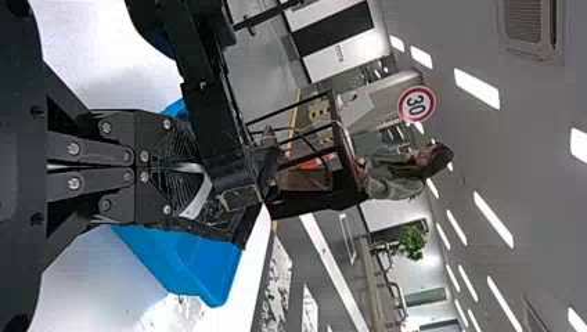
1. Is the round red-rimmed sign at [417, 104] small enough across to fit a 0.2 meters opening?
No.
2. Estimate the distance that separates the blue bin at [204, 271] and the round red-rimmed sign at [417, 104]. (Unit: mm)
3559 millimeters.
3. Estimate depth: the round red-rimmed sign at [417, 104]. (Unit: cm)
352.6 centimeters.
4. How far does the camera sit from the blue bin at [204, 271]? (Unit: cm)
44.0 centimeters.
